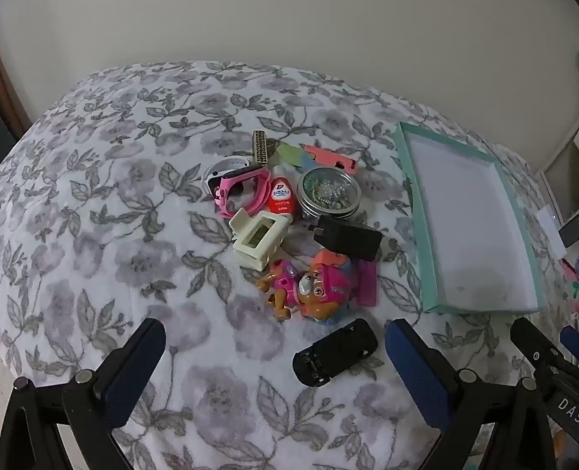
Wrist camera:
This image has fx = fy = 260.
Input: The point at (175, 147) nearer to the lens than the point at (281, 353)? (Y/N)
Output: N
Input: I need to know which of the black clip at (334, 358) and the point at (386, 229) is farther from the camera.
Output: the point at (386, 229)
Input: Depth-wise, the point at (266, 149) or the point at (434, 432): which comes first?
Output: the point at (434, 432)
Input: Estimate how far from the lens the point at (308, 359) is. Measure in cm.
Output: 19.1 cm
